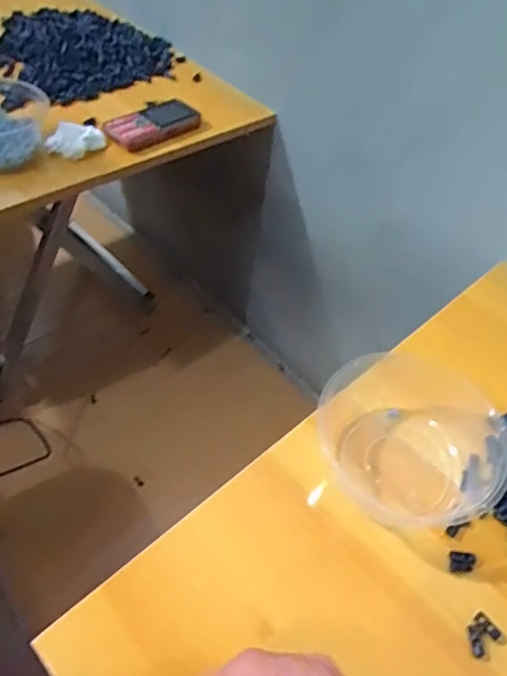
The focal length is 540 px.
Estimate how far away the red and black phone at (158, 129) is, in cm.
72.7
